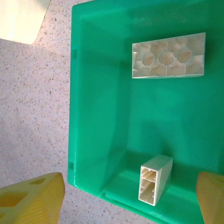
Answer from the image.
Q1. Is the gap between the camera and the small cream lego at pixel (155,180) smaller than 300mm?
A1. yes

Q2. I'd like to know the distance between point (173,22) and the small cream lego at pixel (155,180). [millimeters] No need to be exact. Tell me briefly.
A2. Somewhere around 124mm.

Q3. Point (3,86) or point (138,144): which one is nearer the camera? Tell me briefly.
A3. Point (138,144) is closest.

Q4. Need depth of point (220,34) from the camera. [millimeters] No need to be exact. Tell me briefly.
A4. 140mm.

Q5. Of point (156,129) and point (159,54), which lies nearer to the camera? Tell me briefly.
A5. Should be point (159,54).

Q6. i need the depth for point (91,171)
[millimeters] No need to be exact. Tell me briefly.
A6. It's roughly 165mm from the lens.

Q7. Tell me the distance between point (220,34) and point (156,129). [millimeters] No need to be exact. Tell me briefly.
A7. Around 102mm.

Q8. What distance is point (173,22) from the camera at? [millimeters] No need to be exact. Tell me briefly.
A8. Maybe 133mm.

